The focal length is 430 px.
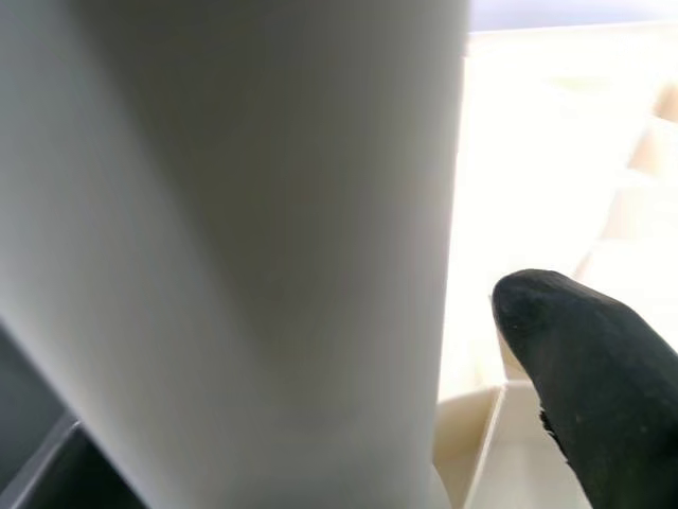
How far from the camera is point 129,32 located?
5.2cm

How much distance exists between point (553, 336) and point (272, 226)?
0.055 metres

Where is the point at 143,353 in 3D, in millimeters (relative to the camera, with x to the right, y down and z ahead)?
(-28, 15, 61)

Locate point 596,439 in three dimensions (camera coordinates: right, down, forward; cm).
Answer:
(4.0, 2.9, 6.5)

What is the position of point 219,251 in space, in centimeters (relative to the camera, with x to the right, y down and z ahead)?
(-1.6, 0.0, 5.8)

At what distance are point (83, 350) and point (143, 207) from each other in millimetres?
24

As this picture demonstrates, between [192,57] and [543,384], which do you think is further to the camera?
[543,384]

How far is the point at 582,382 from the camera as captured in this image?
2.64 inches

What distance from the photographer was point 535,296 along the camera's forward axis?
8.6cm

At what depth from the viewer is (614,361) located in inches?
2.51

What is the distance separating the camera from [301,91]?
54mm

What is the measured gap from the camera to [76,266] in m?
0.058

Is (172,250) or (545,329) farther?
(545,329)

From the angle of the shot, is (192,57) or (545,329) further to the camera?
(545,329)

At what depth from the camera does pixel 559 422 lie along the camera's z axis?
0.071 meters

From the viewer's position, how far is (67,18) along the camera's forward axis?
0.052 metres

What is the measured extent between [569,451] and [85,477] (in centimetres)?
7.5

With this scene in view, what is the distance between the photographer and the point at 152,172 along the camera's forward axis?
2.22 inches
